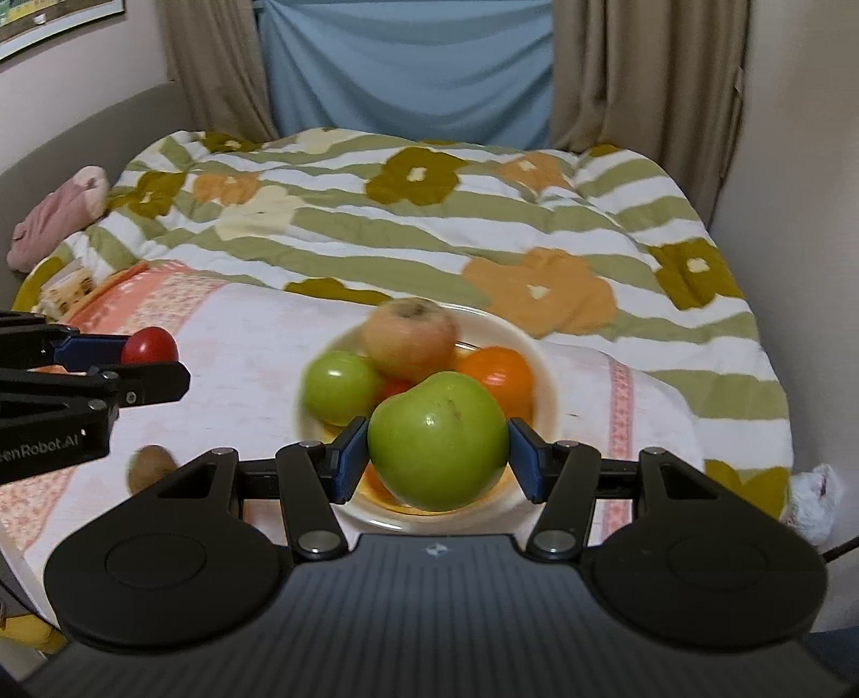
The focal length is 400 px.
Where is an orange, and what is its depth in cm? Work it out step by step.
Position in the image: (497, 375)
Edge pixels: (475, 349), (534, 404)
Apparent size = √((534 - 475)² + (404 - 349)²) = 81 px
True size ≈ 5.7 cm
Distance = focal length × true size / apparent size = 400 × 5.7 / 81 = 28.1 cm
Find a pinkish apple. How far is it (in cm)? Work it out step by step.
Position in the image: (409, 339)
Edge pixels: (368, 357), (455, 319)
Apparent size = √((455 - 368)² + (357 - 319)²) = 95 px
True size ≈ 7.0 cm
Distance = focal length × true size / apparent size = 400 × 7.0 / 95 = 29.5 cm
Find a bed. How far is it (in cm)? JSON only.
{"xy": [537, 226], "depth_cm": 78.6}
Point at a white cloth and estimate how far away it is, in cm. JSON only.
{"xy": [258, 344], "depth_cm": 36.8}
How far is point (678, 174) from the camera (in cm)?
110.4
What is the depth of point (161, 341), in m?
0.155
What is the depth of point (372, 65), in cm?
125.6
